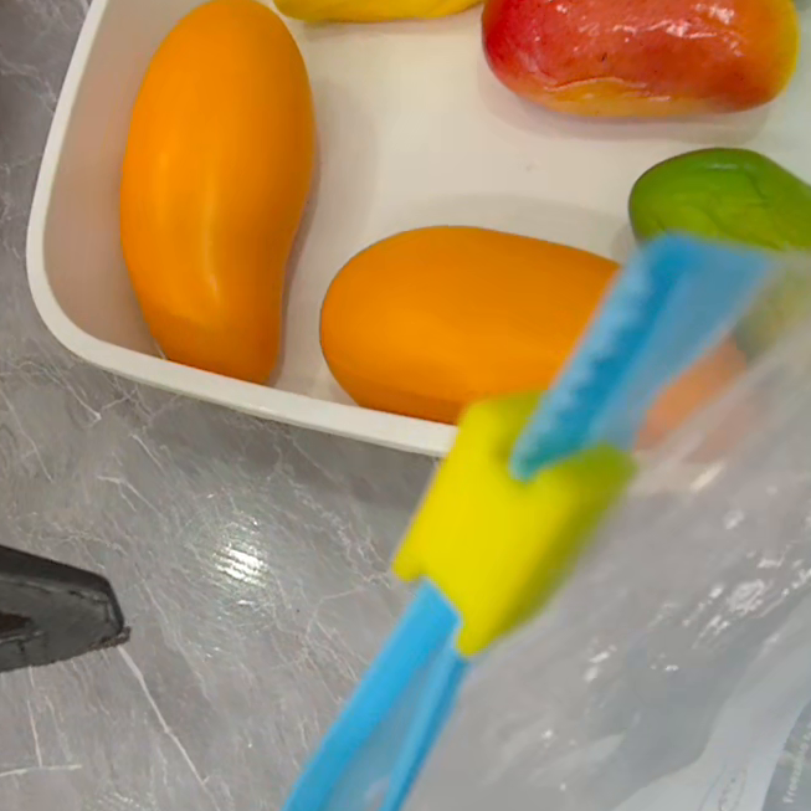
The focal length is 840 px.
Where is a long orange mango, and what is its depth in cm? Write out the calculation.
Location: (215, 180)
Edges: (122, 164), (309, 201)
Apparent size = √((309 - 122)² + (201 - 164)²) = 191 px
Actual size ≈ 8.0 cm
Depth = focal length · actual size / apparent size = 840 · 8.0 / 191 = 35.2 cm
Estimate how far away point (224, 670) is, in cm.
35.2
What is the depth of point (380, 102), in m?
0.394
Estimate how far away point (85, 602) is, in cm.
14.9
